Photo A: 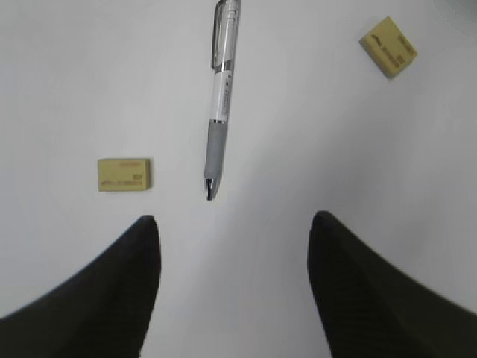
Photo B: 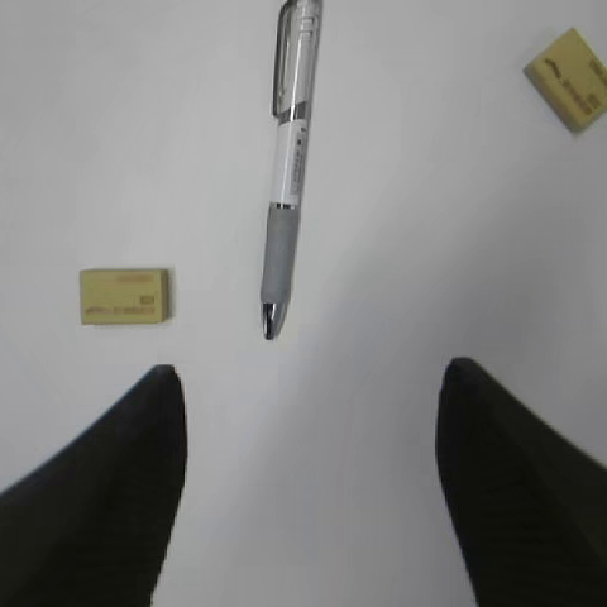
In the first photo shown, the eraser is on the right.
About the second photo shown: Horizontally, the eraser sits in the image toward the right.
